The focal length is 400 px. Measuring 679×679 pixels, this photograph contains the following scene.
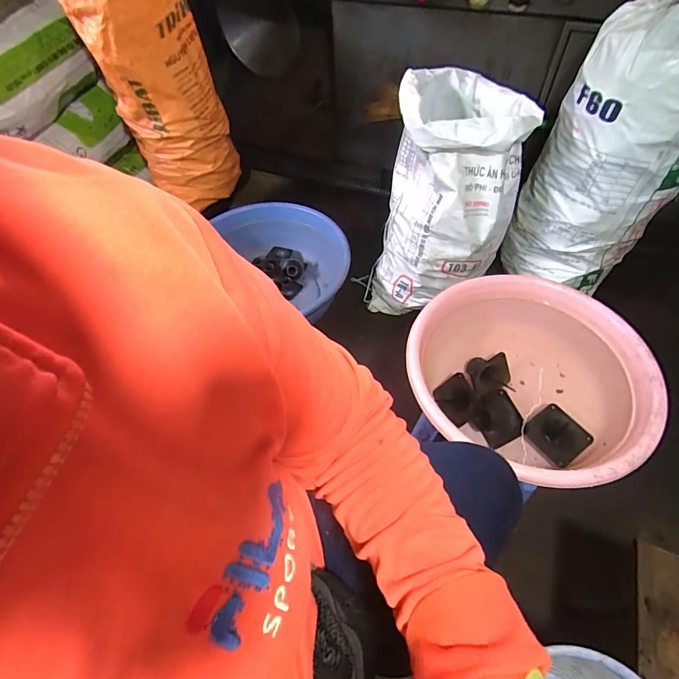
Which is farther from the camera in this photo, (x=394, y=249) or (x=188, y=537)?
(x=394, y=249)

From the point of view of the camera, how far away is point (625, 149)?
1.035 meters

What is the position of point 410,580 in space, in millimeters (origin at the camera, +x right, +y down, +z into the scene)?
(46, 155, 255)

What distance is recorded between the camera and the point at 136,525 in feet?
0.481

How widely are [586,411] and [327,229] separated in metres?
1.075

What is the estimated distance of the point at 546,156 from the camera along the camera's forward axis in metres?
1.229

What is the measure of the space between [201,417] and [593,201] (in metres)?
1.336

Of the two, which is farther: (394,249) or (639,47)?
(394,249)

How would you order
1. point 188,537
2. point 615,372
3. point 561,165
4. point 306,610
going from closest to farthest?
point 188,537, point 306,610, point 615,372, point 561,165

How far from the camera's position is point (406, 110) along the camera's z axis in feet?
3.390

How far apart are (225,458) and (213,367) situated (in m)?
0.042

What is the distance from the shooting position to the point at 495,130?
0.989 meters

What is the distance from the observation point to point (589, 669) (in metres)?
0.483

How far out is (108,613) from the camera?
0.454 feet

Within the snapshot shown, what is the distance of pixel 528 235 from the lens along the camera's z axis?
132.4 cm

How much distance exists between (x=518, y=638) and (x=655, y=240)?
193.2 cm

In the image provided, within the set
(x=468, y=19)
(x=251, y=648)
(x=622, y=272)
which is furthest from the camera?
(x=622, y=272)

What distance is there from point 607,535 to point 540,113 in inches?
43.70

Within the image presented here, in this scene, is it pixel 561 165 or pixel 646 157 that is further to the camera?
pixel 561 165

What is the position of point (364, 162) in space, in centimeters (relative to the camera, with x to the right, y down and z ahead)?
(11.4, -80.8, 180.8)

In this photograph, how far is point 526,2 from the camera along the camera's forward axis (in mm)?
1308

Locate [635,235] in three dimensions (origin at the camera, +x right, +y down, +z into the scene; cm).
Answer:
(94.3, -33.1, 126.2)

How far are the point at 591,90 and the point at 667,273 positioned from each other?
966 millimetres
